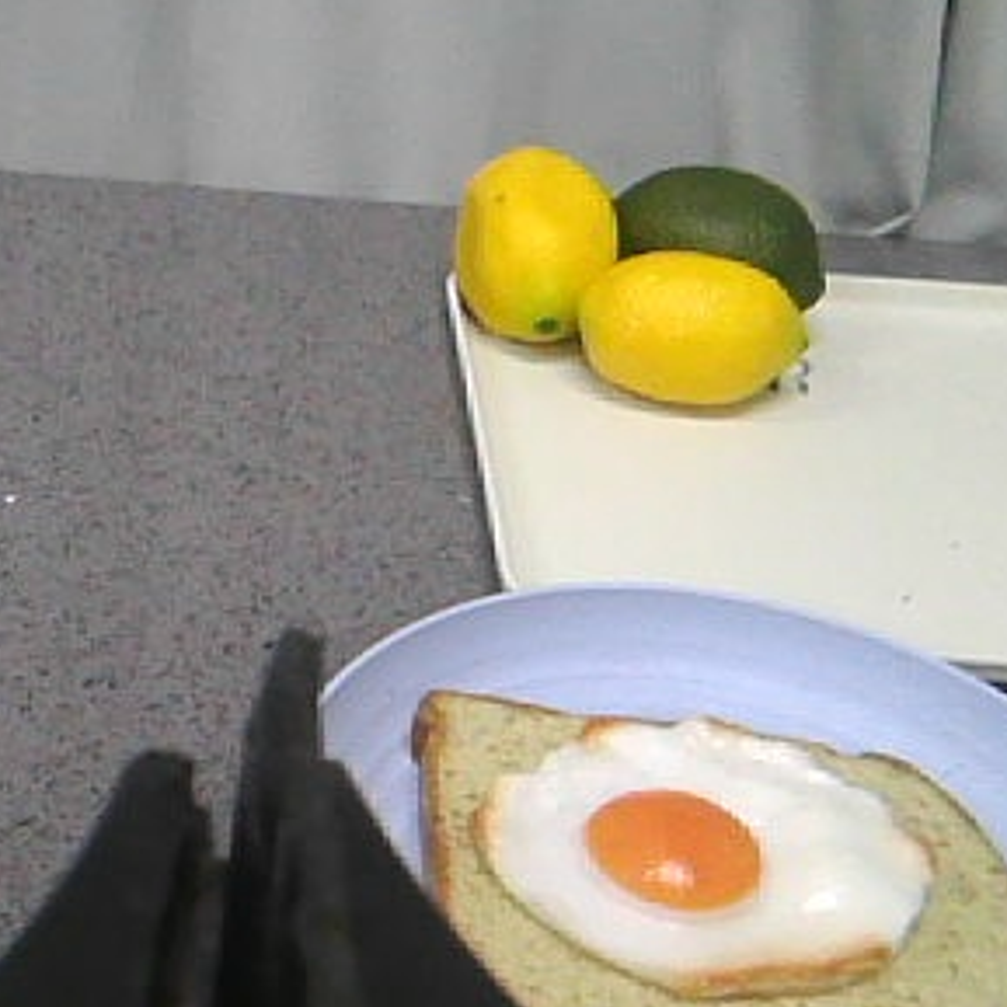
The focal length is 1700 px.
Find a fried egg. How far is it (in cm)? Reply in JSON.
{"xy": [695, 848], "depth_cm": 40.0}
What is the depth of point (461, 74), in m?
0.77
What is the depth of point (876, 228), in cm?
81.0
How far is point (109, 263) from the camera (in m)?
0.73
